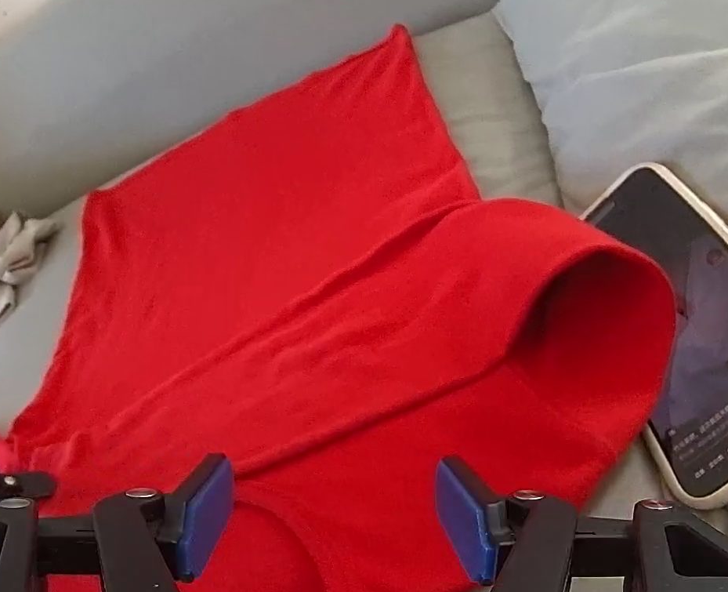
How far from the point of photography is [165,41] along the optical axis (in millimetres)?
633

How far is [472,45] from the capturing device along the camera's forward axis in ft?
1.696

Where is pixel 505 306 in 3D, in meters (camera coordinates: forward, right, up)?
(0.250, 0.061, -0.004)

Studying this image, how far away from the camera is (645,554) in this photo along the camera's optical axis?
0.072 m

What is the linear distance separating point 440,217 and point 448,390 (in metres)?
0.123

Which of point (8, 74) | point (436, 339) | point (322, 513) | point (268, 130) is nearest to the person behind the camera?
point (322, 513)

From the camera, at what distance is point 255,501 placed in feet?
0.842

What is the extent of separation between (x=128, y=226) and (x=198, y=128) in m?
0.177

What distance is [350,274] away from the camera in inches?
13.69

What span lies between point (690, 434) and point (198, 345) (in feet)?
0.987

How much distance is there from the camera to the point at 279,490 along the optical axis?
259 mm

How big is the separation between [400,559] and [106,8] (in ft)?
2.330

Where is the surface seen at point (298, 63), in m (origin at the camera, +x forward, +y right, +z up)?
(0.619, -0.071, 0.263)

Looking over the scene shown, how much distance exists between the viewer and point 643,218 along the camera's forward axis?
26.4cm

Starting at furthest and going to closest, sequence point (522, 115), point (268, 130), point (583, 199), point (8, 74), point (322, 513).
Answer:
point (8, 74)
point (268, 130)
point (522, 115)
point (583, 199)
point (322, 513)

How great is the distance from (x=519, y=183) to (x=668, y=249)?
0.466 feet

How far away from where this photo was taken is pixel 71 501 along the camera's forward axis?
310 mm

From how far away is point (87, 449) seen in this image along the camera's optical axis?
34.0 centimetres

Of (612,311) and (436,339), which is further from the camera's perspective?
(436,339)

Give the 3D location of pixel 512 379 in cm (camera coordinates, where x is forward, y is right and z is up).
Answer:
(24.1, 6.3, -3.5)

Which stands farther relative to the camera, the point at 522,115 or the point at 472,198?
the point at 522,115

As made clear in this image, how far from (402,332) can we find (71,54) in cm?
64.6

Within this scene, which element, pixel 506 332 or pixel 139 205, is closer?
pixel 506 332
